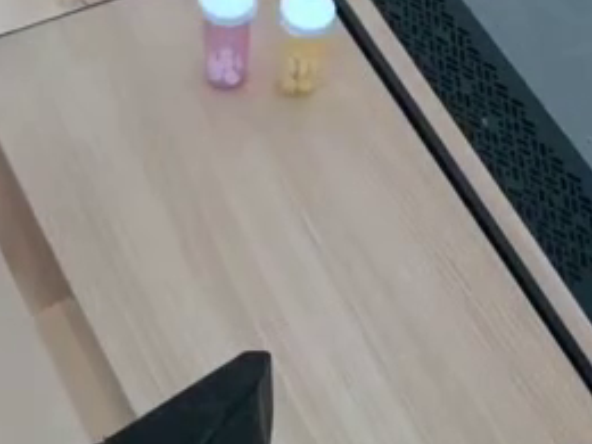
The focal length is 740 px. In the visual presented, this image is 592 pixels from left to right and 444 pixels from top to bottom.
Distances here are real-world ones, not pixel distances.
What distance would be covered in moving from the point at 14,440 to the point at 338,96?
0.245m

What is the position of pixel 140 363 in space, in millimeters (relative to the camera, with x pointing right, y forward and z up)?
(-71, 350, -66)

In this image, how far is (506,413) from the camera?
350 millimetres

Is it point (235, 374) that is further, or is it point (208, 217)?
point (208, 217)

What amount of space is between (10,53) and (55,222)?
0.326ft

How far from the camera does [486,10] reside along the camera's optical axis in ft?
5.362

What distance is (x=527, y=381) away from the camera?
35.8cm

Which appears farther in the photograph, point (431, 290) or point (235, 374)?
point (431, 290)

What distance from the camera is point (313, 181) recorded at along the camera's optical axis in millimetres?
397

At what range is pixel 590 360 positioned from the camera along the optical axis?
0.389 m

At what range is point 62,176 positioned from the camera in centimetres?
38.5

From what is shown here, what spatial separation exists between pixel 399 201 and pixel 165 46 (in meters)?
0.155

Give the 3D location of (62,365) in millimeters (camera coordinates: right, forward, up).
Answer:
(-118, 387, -74)

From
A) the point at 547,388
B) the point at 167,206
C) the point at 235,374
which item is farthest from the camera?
the point at 167,206

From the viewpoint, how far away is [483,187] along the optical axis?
0.442 m

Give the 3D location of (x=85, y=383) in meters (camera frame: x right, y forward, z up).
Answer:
(-0.106, 0.384, -0.083)

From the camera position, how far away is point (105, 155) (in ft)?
1.285

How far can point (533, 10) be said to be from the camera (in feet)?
5.404

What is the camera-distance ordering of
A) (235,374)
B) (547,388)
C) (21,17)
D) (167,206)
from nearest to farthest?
(235,374)
(547,388)
(167,206)
(21,17)

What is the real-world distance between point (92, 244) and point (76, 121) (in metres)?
0.069

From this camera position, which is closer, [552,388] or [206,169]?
[552,388]

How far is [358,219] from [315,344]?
0.072 meters

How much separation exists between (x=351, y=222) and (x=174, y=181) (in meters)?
0.094
